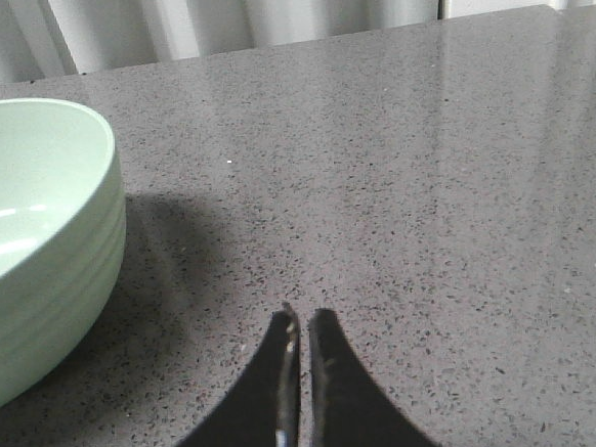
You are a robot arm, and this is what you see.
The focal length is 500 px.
the spot at pixel column 370, row 69 compared to the spot at pixel column 385, row 155, nearer:
spot at pixel column 385, row 155
closest between the spot at pixel column 250, row 179 and the spot at pixel column 59, row 147:
spot at pixel column 59, row 147
direct distance the spot at pixel column 250, row 179–the spot at pixel column 59, row 147 (millimetres):
131
estimated depth of the spot at pixel column 553, row 116 (millimetres):
385
estimated depth of the spot at pixel column 253, row 320 (millimetres):
268
the spot at pixel column 139, row 427 z-depth (millimetres):
229
